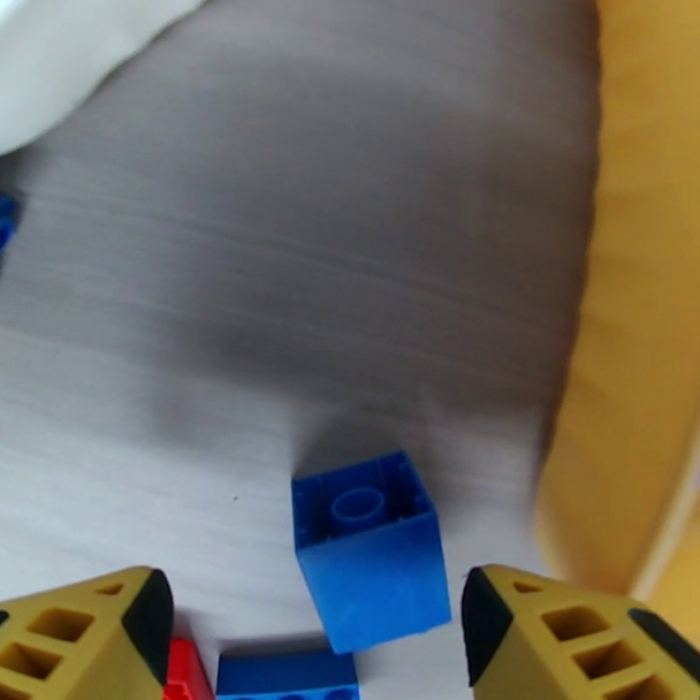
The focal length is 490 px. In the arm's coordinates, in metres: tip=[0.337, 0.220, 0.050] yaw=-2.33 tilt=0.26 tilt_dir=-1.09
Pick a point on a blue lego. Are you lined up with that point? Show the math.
Blue lego: pixel (365, 518)
Going straight down, the gripper lands at: (335, 584)
Gap right in the image ~ 0.006 m
Gap up in the image ~ 0.014 m
Image right, in the arm's axes = (cos(yaw), sin(yaw)) = (cos(-2.33), sin(-2.33)) = (-0.688, -0.725)
Image up, in the arm's axes = (-sin(yaw), cos(yaw)) = (0.725, -0.688)
Move = gap right * image right + gap up * image up = 0.006 * (-0.688, -0.725) + 0.014 * (0.725, -0.688) = (0.006, -0.014) m
Target = tip + move = (0.337, 0.220) + (0.006, -0.014) = (0.343, 0.206) m
Length of the move = sqrt(0.006**2 + (-0.014)**2) = 0.015 m
Lined up (within 0.02 m)? 0.015 < 0.02, so yes
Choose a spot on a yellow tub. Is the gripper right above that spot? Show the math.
Yellow tub: pixel (663, 516)
Going straight down, the gripper lands at: (335, 584)
Gap right in the image ~ 0.054 m
Gap up in the image ~ 0.025 m
Image right, in the arm's axes = (cos(yaw), sin(yaw)) = (cos(-2.33), sin(-2.33)) = (-0.688, -0.725)
Image up, in the arm's axes = (-sin(yaw), cos(yaw)) = (0.725, -0.688)
Move = gap right * image right + gap up * image up = 0.054 * (-0.688, -0.725) + 0.025 * (0.725, -0.688) = (-0.019, -0.056) m
Target = tip + move = (0.337, 0.220) + (-0.019, -0.056) = (0.318, 0.164) m
Length of the move = sqrt((-0.019)**2 + (-0.056)**2) = 0.059 m
Lined up (within 0.02 m)? 0.059 >= 0.02, so no
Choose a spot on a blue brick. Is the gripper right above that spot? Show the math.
Blue brick: pixel (311, 674)
Going straight down, the gripper lands at: (335, 584)
Gap right in the image ~ -0.006 m
Gap up in the image ~ -0.064 m
Image right, in the arm's axes = (cos(yaw), sin(yaw)) = (cos(-2.33), sin(-2.33)) = (-0.688, -0.725)
Image up, in the arm's axes = (-sin(yaw), cos(yaw)) = (0.725, -0.688)
Move = gap right * image right + gap up * image up = -0.006 * (-0.688, -0.725) + (-0.064) * (0.725, -0.688) = (-0.042, 0.048) m
Target = tip + move = (0.337, 0.220) + (-0.042, 0.048) = (0.295, 0.268) m
Length of the move = sqrt((-0.042)**2 + 0.048**2) = 0.064 m
Lined up (within 0.02 m)? 0.064 >= 0.02, so no
